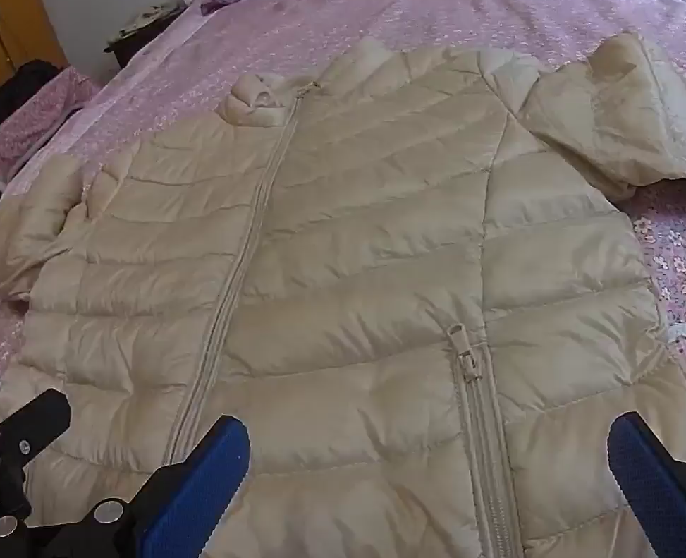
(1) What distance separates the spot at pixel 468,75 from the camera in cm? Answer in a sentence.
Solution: Its depth is about 30 cm.
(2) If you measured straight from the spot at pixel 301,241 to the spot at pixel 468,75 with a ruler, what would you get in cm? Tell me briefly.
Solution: Straight line: 19 cm.
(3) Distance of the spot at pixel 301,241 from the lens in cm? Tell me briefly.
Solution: 24 cm, roughly.
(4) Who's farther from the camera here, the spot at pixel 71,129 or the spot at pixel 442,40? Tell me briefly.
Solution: Farther: the spot at pixel 71,129
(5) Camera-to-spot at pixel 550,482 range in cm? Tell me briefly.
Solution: 12 cm.
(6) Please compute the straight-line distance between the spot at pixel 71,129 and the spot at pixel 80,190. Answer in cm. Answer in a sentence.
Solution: I get 52 cm.
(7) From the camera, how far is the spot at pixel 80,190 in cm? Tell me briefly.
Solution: 39 cm from the camera.
